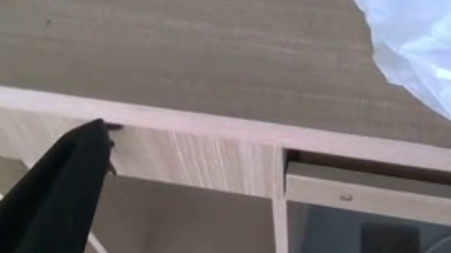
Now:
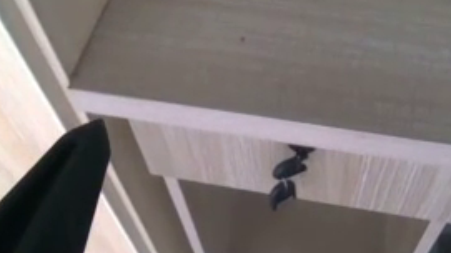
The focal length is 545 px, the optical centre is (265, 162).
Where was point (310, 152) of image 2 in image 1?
[119, 129]
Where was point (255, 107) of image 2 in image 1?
[45, 84]
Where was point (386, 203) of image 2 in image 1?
[212, 180]
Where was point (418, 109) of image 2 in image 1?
[198, 83]
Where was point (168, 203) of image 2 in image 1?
hidden
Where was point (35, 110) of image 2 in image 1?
out of view
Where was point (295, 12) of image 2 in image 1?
out of view
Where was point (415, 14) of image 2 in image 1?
out of view
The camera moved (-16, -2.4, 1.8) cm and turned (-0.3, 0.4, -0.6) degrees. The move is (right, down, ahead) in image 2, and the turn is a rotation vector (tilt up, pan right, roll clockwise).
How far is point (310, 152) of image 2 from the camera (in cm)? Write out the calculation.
Same point in image 1: (119, 129)
Lens distortion: small
Corrected for the turn = (119, 129) rotated by (0.3, -0.4, 0.6) degrees = (115, 125)
Disparity in x = 115 - 310 = -195 px
Pixels from centre = 115 - 265 = -150 px
Depth = (focal length * move right - pixels from centre * move ahead) / disparity = (545 * (-16) - (-150) * 1.8) / (-195) = (-8720 - (-270)) / (-195) = -8450 / (-195) = 43.3 cm
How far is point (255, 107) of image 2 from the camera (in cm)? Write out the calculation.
Same point in image 1: (45, 84)
Lens distortion: small
Corrected for the turn = (45, 84) rotated by (0.3, -0.4, 0.6) degrees = (41, 79)
Disparity in x = 41 - 255 = -214 px
Pixels from centre = 41 - 265 = -224 px
Depth = (focal length * move right - pixels from centre * move ahead) / disparity = (545 * (-16) - (-224) * 1.8) / (-214) = (-8720 - (-403.2)) / (-214) = -8316.8 / (-214) = 38.9 cm
